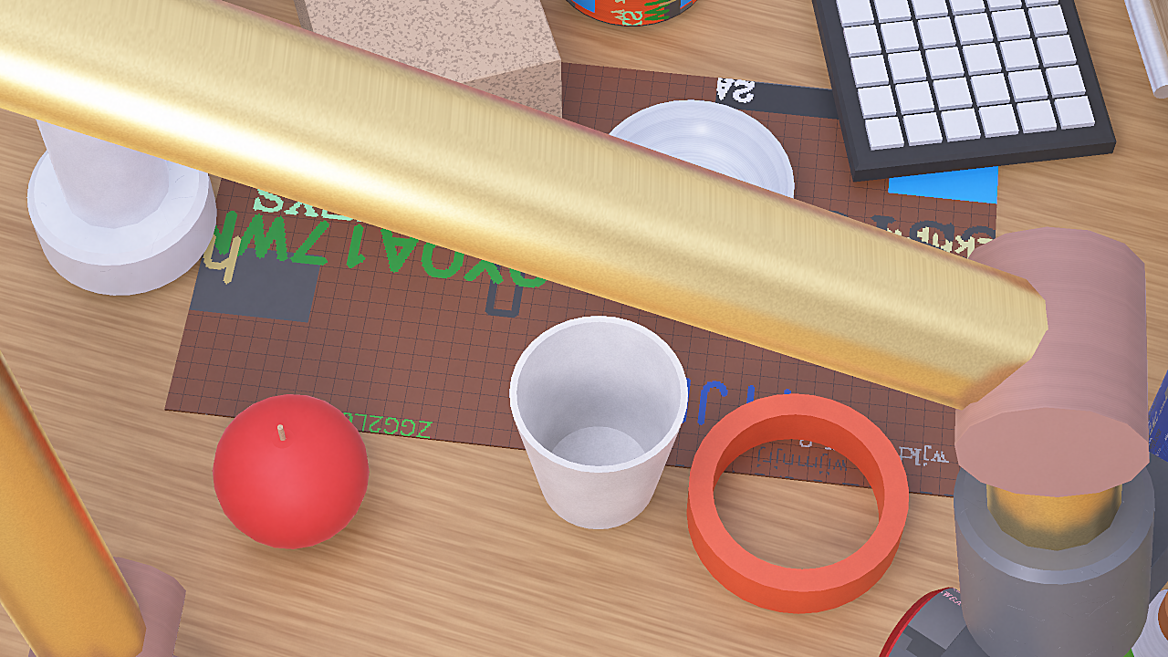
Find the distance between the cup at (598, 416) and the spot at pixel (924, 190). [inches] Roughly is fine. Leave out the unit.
8
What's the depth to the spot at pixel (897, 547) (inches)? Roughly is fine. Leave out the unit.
40
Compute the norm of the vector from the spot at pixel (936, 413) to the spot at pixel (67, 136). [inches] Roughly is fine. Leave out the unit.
16
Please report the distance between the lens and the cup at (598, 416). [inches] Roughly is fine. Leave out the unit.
41
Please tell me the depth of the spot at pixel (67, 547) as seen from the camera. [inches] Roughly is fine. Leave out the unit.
30
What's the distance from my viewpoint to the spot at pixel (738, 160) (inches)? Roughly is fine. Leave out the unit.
44
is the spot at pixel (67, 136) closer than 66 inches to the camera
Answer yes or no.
Yes
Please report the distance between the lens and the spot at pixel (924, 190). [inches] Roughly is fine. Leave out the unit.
44
